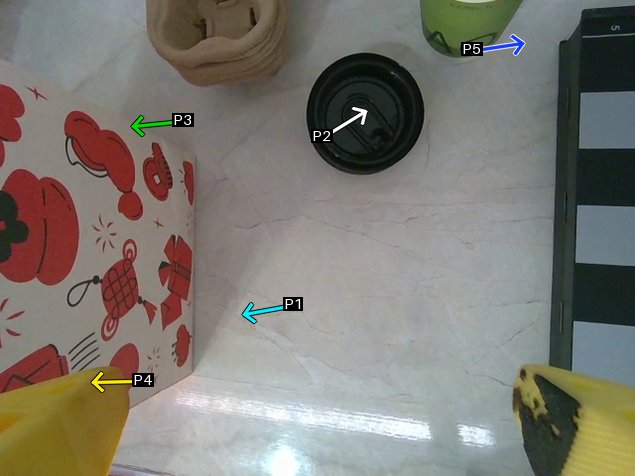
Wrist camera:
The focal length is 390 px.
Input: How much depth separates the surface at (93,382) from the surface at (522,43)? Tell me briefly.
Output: 9.4 in behind.
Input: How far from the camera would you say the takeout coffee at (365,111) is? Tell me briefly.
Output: That's 12.5 in.
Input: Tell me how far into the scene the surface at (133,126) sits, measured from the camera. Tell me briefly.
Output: 11.3 in from the camera.
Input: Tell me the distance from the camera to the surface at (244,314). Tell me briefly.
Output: About 14.1 in.
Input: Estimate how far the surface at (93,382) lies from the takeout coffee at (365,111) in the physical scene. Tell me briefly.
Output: About 11.2 in, straight-line.
